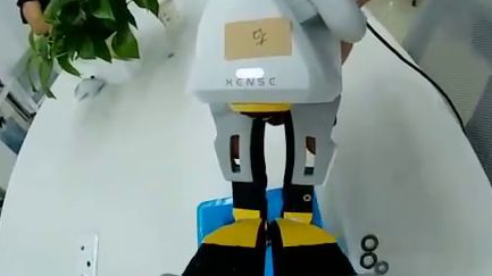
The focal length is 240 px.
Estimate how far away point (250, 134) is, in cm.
16.2
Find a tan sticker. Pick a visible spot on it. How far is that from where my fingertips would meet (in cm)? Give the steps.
Where the fingertips would meet: at (274, 223), depth ≈ 11.6 cm
Tan sticker: at (260, 36), depth ≈ 8.6 cm
Ahead = object depth - fingertip depth = 8.6 - 11.6 = -3.0 cm
Right of the fingertips ≈ -0.6 cm
Down from the fingertips ≈ -8.6 cm
Total distance = √(ahead² + right² + down²) = √((-3.0)² + (-0.6)² + (-8.6)²) = 9.1 cm
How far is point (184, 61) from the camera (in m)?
0.512
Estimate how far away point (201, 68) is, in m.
0.090
